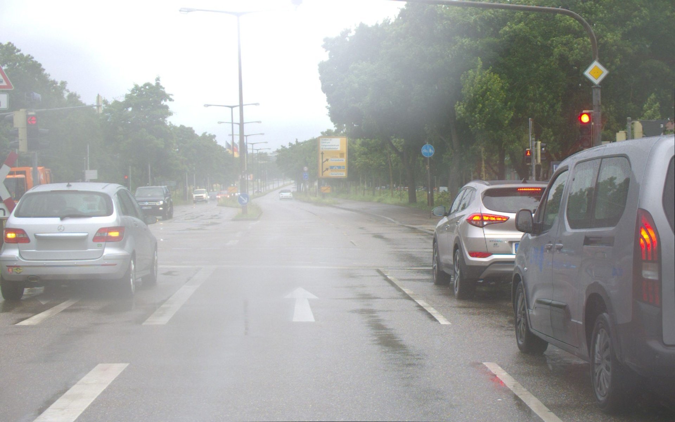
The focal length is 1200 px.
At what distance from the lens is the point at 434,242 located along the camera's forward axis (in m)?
15.9

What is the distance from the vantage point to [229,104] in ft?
188

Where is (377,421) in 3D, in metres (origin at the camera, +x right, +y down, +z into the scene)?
(0.27, 1.37, 7.78)

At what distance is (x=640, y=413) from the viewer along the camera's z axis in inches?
281

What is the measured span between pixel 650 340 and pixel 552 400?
5.41 feet

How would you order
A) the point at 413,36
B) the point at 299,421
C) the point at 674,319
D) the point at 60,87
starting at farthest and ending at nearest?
the point at 413,36, the point at 60,87, the point at 299,421, the point at 674,319

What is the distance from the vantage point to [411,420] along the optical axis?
790 cm

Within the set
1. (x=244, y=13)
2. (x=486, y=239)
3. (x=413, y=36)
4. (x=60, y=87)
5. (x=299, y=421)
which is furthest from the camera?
(x=413, y=36)

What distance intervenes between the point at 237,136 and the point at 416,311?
144ft

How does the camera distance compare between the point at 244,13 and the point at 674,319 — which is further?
the point at 244,13

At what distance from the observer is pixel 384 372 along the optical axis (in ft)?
32.8

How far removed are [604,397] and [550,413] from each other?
359mm

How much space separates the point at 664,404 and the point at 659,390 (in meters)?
0.08

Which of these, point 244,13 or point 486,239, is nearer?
point 486,239

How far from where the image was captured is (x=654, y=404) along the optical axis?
7169 mm

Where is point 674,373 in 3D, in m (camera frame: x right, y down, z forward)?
(2.01, 0.98, 7.14)

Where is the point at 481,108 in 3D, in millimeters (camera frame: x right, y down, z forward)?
(6793, -4554, 56123)

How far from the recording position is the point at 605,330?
7279mm

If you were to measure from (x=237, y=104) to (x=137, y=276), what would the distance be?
41609 millimetres

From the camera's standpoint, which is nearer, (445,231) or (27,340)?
(27,340)

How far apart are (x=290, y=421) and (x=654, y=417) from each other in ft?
7.49

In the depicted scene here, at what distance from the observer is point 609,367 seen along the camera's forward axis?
23.8 feet

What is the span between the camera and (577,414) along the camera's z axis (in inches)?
286
